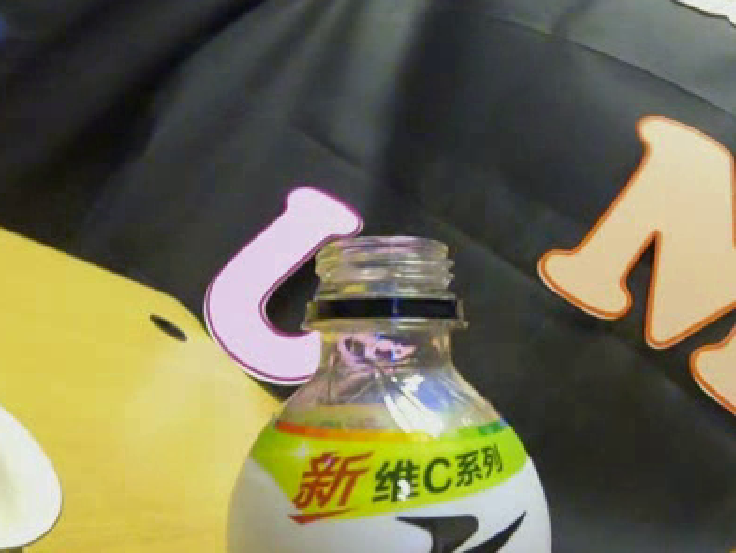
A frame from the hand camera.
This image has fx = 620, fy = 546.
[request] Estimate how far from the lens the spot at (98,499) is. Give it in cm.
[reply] 31.4 cm.
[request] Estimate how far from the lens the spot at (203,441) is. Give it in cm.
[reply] 50.2 cm.
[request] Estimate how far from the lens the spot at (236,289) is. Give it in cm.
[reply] 89.5 cm.
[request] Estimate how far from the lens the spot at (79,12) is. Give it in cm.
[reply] 81.3 cm.
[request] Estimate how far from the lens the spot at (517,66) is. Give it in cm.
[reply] 89.1 cm.
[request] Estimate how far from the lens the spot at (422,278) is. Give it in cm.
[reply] 11.7 cm.
